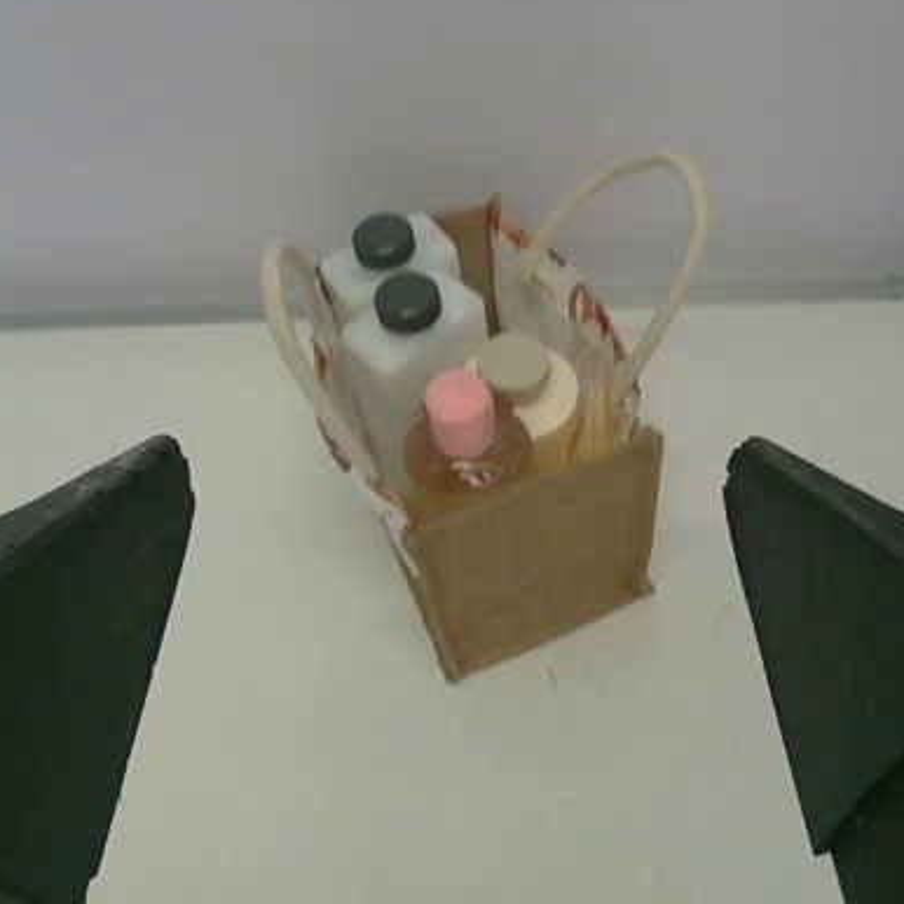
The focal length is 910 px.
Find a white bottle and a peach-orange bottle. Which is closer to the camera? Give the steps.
White bottle: pixel (387, 242), depth ~ 51.6 cm
Peach-orange bottle: pixel (467, 448), depth ~ 41.6 cm
Comparison: 41.6 < 51.6
Answer: peach-orange bottle
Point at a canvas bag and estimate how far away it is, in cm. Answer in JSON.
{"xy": [507, 574], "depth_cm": 46.6}
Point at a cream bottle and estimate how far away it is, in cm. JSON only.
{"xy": [518, 366], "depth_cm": 48.3}
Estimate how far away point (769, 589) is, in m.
0.130
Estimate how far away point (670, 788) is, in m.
0.482
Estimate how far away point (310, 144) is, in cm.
63.9
